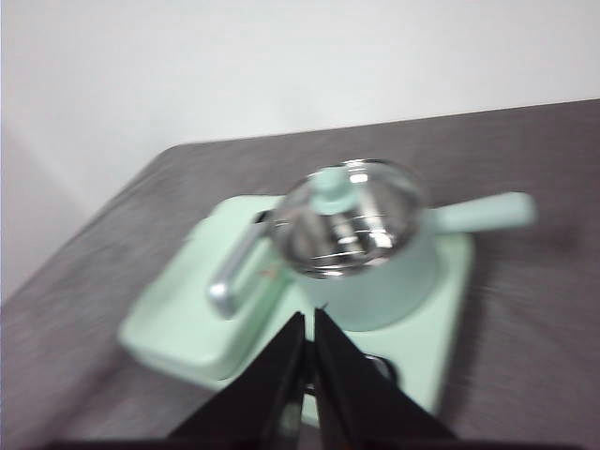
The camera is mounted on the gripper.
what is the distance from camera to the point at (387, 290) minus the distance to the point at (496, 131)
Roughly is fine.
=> -0.29 metres.
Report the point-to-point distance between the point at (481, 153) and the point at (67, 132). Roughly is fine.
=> 1.24 metres.
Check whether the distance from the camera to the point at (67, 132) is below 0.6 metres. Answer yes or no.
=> No.
